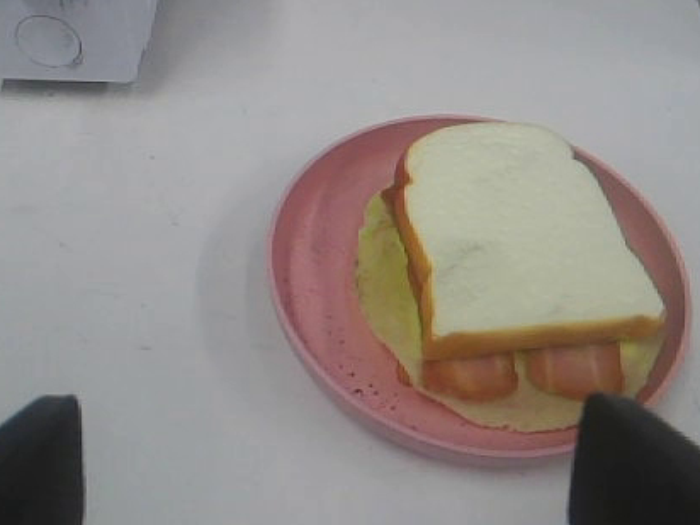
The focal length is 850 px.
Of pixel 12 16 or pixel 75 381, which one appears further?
pixel 12 16

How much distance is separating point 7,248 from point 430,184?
0.224 m

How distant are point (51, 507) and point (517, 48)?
0.527 metres

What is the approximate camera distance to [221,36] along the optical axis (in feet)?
1.862

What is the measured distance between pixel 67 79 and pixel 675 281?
0.360 metres

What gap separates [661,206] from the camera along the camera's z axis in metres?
0.495

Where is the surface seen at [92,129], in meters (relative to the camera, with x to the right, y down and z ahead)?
(-0.154, -0.080, 0.505)

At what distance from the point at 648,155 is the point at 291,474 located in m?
0.297

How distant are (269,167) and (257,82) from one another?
3.05 inches

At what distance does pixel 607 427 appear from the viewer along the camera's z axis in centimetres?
11.0

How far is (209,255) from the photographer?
451 mm

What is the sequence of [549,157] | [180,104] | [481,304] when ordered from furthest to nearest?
[180,104]
[549,157]
[481,304]

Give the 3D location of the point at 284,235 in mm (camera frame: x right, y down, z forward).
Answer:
(-34, -14, 436)

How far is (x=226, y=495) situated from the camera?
0.370 m

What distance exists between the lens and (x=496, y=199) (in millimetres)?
414

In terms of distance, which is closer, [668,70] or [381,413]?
[381,413]

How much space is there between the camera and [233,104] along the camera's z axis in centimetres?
52.6

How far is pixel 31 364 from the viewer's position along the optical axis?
404mm

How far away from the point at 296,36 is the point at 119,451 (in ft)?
1.026

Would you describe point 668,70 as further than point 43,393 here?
Yes

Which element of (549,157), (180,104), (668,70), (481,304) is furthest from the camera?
(668,70)

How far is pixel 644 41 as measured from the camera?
593mm

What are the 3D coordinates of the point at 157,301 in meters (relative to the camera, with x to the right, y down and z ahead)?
(-0.098, 0.020, 0.430)
